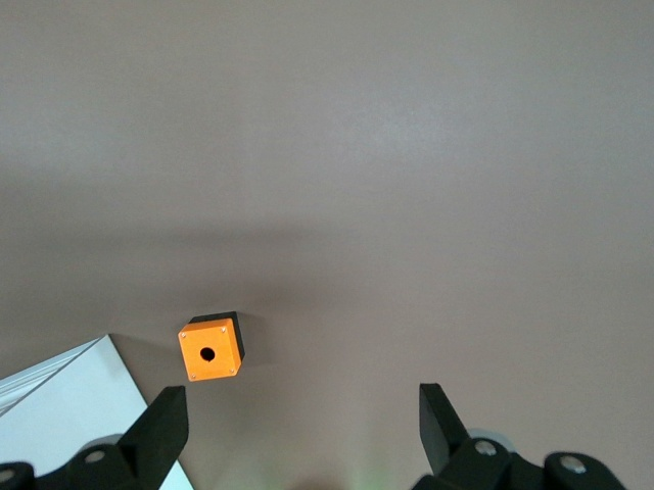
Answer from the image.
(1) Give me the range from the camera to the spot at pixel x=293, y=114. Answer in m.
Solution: 0.57 meters.
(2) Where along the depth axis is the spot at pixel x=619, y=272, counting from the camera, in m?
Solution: 0.61 meters.
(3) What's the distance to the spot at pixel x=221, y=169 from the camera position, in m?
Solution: 0.59 meters.
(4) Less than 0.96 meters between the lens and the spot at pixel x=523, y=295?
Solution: Yes.
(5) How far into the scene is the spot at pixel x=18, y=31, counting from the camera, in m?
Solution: 0.55 meters.
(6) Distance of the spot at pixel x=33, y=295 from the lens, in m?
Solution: 0.63 meters.
